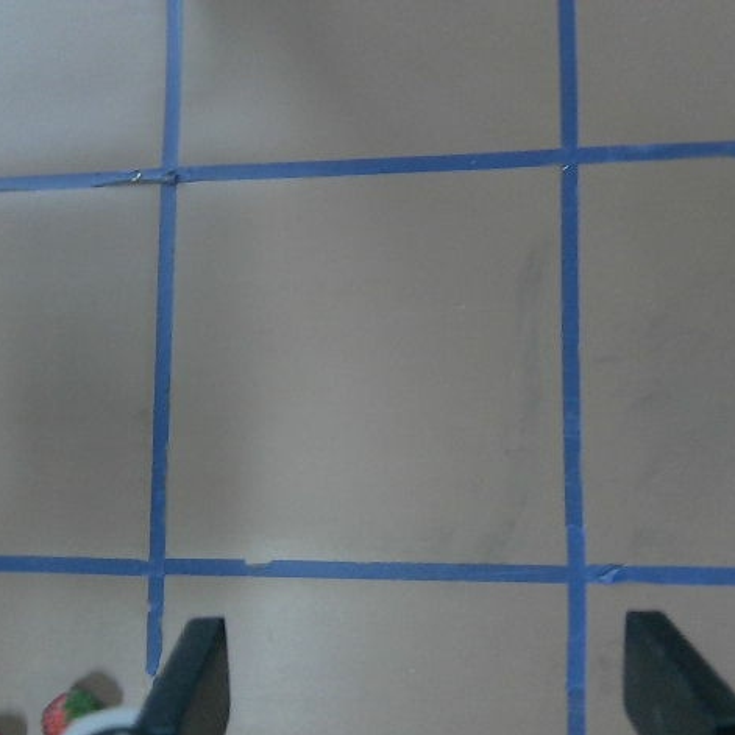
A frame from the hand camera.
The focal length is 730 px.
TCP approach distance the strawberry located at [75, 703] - 23.8 centimetres.
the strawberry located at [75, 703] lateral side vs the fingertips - Left.
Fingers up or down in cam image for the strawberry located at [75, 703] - Down.
